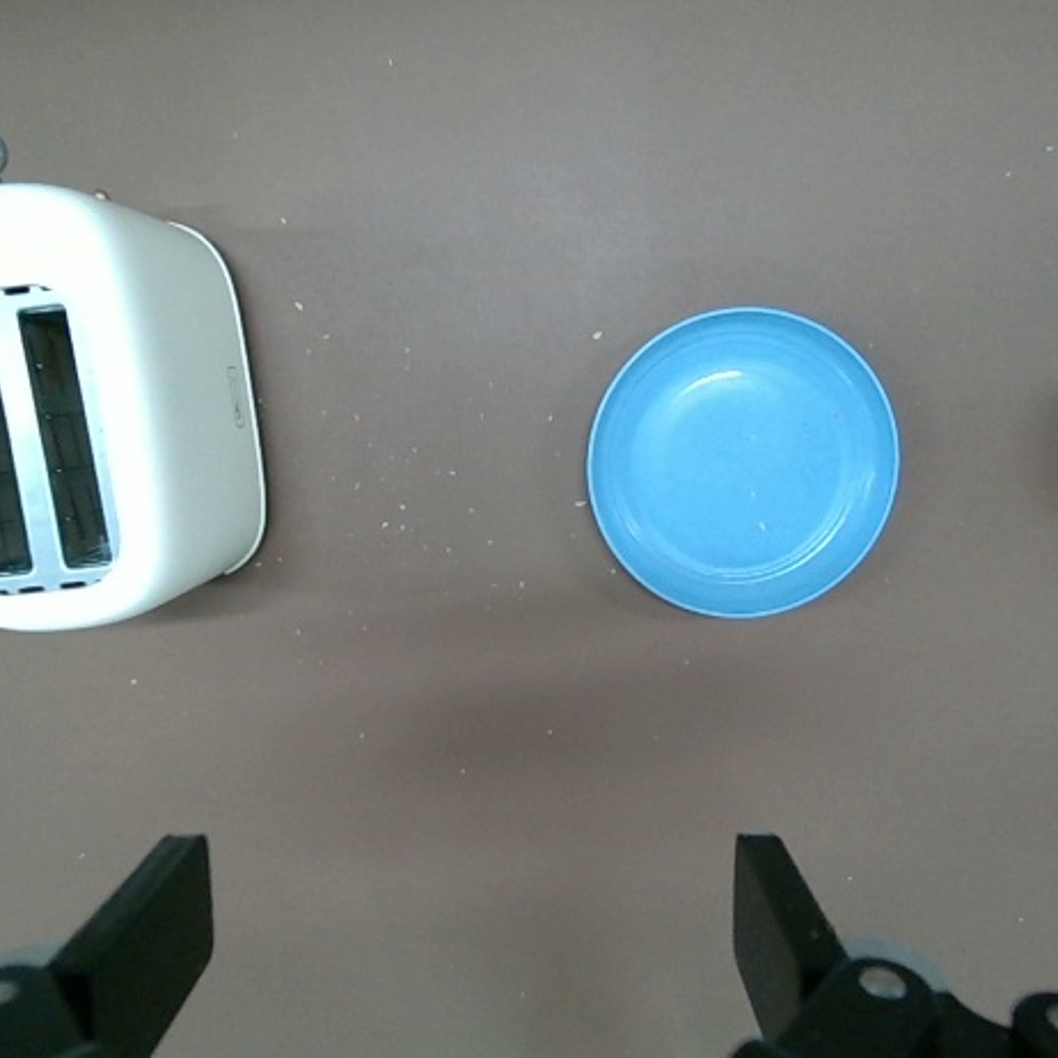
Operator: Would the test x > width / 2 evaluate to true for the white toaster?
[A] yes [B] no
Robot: [B]
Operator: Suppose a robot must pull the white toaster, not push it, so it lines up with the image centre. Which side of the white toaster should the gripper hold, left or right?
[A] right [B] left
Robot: [A]
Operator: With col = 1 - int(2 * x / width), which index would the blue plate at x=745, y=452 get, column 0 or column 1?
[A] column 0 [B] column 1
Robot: [A]
